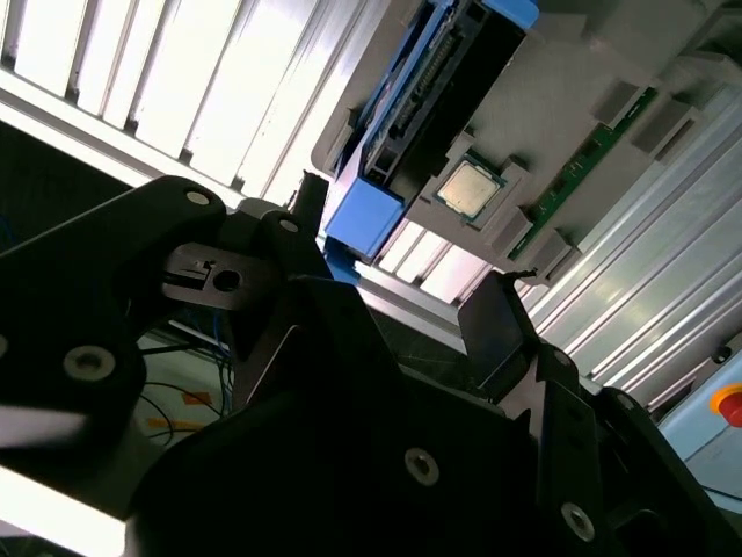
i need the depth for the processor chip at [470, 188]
31.1 cm.
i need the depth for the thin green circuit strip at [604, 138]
28.6 cm.
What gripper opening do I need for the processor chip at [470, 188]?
3.1 cm.
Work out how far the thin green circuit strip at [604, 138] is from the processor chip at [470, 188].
8.8 cm.
